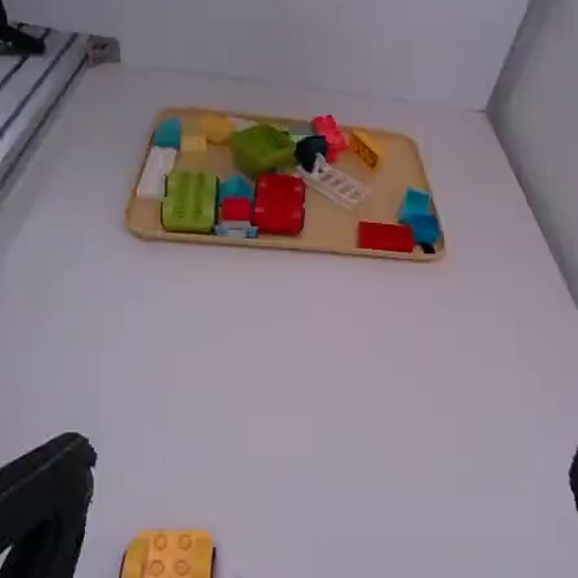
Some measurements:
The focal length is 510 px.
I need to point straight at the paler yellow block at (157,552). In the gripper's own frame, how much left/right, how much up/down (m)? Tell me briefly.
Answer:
Go 0.118 m left and 0.239 m down.
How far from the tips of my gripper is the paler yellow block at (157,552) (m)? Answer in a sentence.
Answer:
The gap from the gripper tips to the paler yellow block at (157,552) is around 0.304 m.
